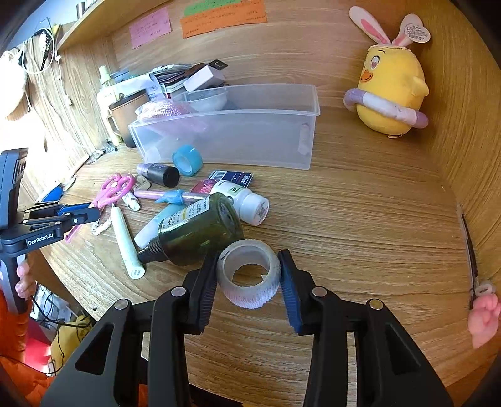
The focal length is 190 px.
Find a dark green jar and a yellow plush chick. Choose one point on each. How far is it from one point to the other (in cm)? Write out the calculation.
Dark green jar: at (209, 225), depth ≈ 11.9 cm
Yellow plush chick: at (383, 68), depth ≈ 17.9 cm
Offset in the image plane ≈ 32.2 cm
Depth offset = 17.9 − 11.9 = 6.0 cm
Straight-line distance = √(offset in the image plane² + depth offset²) = √(32.2² + 6.0²) = 32.8 cm
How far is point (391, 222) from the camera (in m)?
0.149
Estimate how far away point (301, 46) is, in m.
0.291
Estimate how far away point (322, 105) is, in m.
0.377
